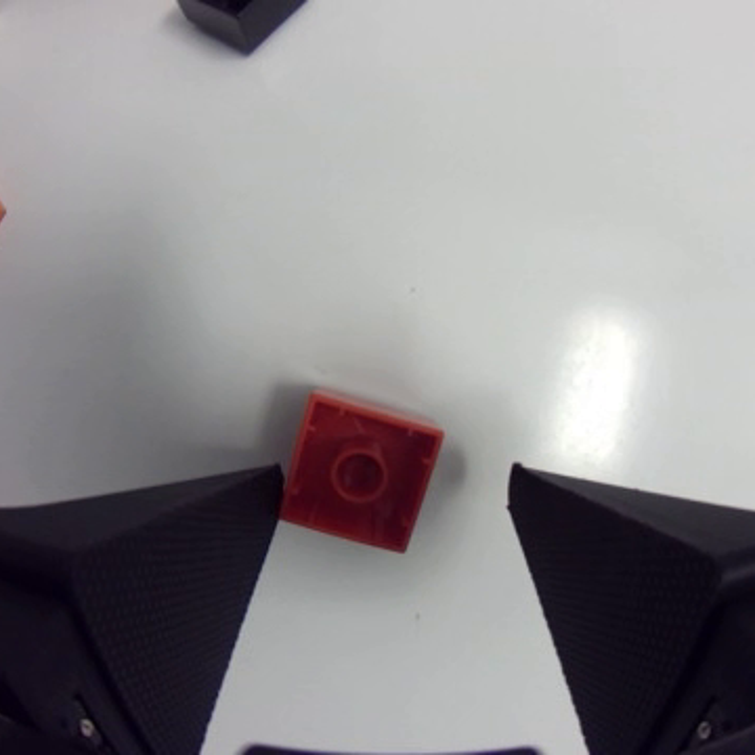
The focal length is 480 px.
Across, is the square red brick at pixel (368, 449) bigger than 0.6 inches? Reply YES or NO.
YES
